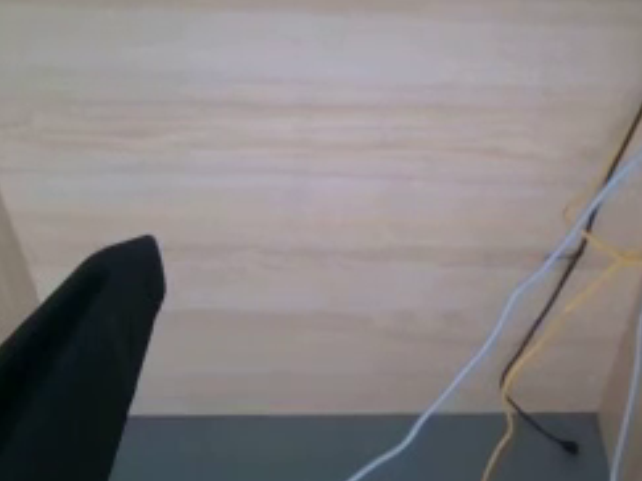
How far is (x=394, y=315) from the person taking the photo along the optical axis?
1087 millimetres

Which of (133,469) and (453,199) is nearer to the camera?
(453,199)

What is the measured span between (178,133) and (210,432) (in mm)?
458

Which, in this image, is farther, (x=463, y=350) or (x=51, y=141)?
(x=463, y=350)

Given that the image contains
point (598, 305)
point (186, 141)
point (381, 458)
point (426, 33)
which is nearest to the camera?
point (426, 33)

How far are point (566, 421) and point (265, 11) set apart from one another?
687mm

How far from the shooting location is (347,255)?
40.36 inches

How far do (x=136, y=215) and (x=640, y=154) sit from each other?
538 mm

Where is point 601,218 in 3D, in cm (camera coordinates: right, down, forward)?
(30.8, -2.3, 95.8)

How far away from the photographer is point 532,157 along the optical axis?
3.019 ft

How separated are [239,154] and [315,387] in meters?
0.378

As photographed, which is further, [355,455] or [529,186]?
[355,455]

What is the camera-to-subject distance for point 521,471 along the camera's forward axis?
3.719 feet

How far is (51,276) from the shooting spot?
107.6cm

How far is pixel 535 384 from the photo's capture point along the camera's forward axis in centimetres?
116.3

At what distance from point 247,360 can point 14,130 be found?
1.301 feet

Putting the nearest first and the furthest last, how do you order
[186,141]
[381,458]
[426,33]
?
[426,33], [186,141], [381,458]

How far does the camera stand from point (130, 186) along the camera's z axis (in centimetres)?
97.4

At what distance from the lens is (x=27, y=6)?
84.5 cm

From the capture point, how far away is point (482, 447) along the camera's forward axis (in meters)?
1.159

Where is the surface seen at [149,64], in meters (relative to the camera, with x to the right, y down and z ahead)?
(-0.156, -0.161, 0.877)

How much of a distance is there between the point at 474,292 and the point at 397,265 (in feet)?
0.332

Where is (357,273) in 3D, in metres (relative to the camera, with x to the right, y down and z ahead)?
(0.045, 0.041, 1.044)
